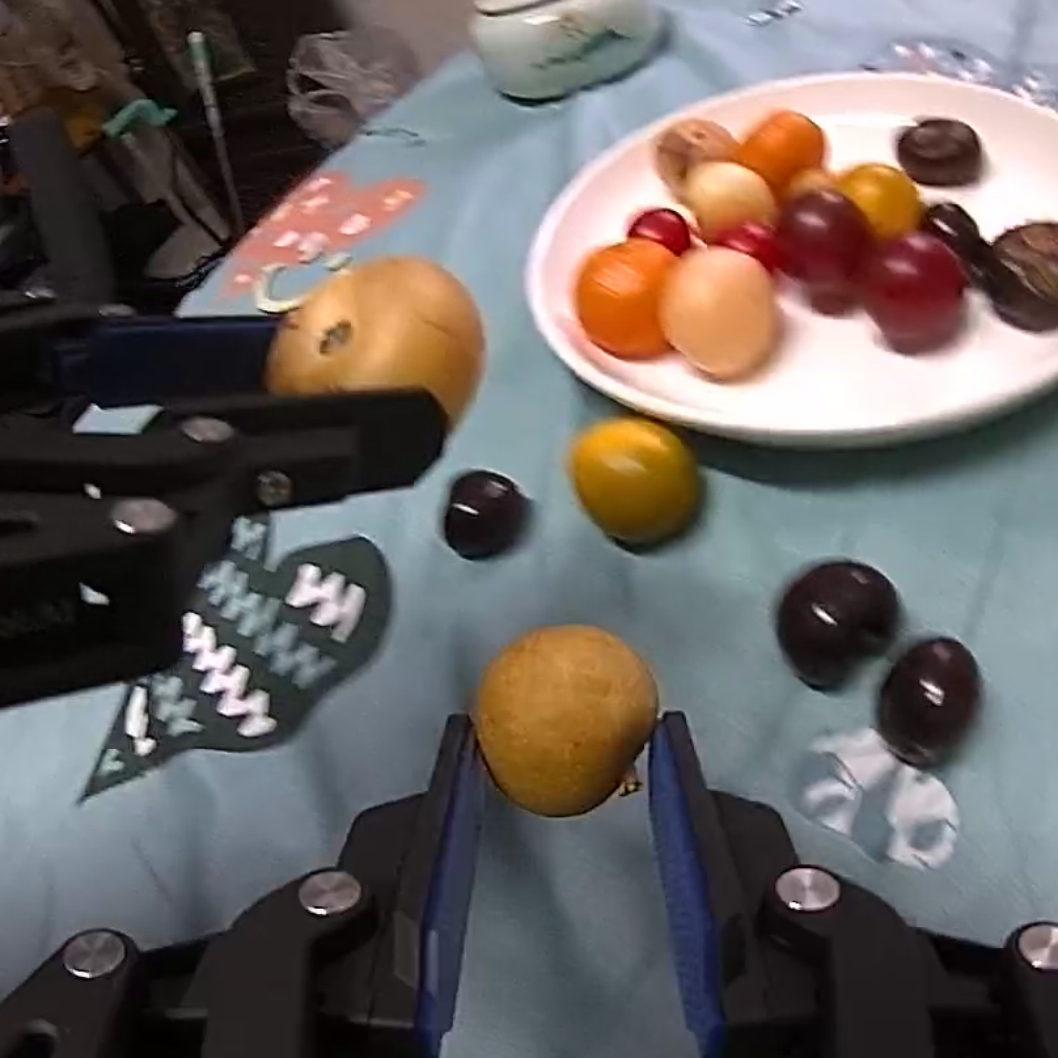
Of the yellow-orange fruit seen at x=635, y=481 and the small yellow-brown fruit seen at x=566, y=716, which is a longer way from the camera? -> Given the yellow-orange fruit seen at x=635, y=481 and the small yellow-brown fruit seen at x=566, y=716, the farther one from the lens is the yellow-orange fruit.
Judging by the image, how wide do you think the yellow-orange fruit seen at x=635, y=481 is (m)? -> The yellow-orange fruit seen at x=635, y=481 measures 0.038 meters across.
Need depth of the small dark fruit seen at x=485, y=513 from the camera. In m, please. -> The z-distance from the camera to the small dark fruit seen at x=485, y=513 is 0.275 meters.
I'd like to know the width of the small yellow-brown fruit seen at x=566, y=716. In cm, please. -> The small yellow-brown fruit seen at x=566, y=716 is approximately 2.6 centimeters in width.
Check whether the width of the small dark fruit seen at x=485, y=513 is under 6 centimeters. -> Yes
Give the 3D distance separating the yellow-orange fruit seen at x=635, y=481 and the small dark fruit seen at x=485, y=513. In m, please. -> Measured point to point, the yellow-orange fruit seen at x=635, y=481 and the small dark fruit seen at x=485, y=513 are 0.058 meters apart.
